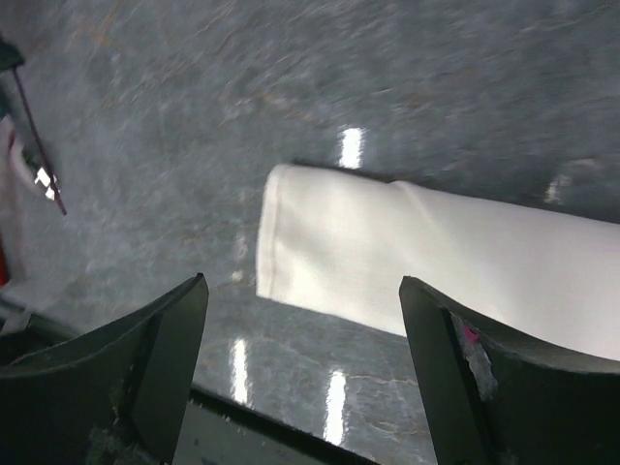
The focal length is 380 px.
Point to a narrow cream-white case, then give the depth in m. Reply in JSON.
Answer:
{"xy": [387, 257], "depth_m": 0.218}

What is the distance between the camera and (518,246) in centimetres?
17.7

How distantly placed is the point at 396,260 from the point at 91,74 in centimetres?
29.7

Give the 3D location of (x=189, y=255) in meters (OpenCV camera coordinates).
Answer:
(-0.099, 0.018, 0.316)

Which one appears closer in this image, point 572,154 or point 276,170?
point 572,154

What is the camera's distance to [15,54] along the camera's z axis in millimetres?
300

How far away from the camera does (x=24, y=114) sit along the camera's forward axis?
1.236 ft

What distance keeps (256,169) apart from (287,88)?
0.06 m

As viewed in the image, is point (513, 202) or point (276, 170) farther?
point (276, 170)

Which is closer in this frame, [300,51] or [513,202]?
[513,202]

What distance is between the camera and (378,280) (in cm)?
22.3

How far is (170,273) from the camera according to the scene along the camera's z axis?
1.091ft

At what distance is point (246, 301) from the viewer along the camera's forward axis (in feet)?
0.98

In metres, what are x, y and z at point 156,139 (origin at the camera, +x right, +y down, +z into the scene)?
(-0.122, -0.076, 0.302)

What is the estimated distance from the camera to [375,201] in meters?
0.21

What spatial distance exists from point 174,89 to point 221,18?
2.50 inches

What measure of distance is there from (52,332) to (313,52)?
1.489 ft

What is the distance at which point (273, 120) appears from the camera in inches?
9.85
